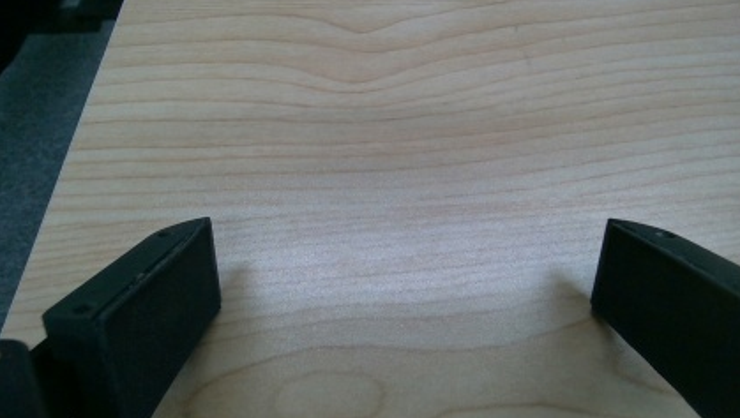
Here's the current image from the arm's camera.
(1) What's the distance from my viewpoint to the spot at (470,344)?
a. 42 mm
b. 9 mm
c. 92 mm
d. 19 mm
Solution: c
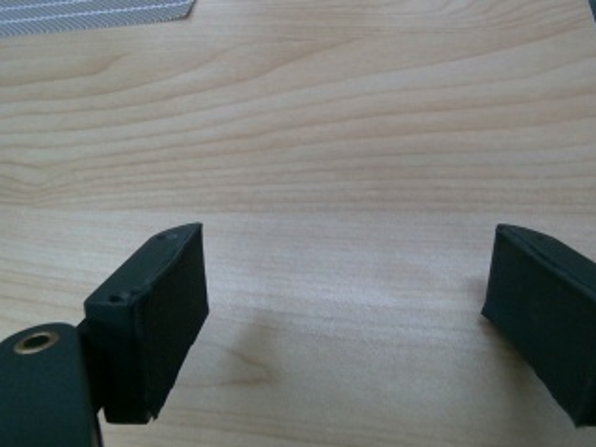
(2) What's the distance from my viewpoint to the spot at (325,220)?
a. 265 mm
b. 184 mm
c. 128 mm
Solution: c
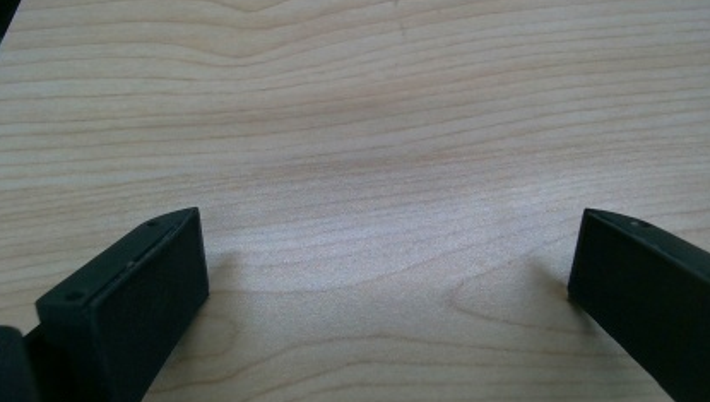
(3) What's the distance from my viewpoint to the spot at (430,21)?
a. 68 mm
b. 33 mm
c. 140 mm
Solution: c
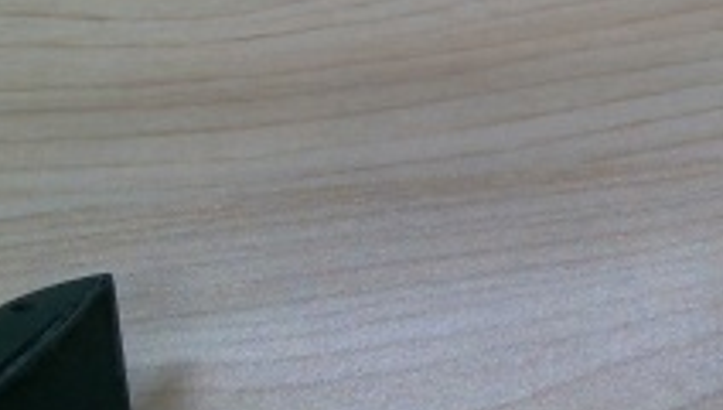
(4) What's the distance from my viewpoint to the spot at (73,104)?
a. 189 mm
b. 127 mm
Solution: b
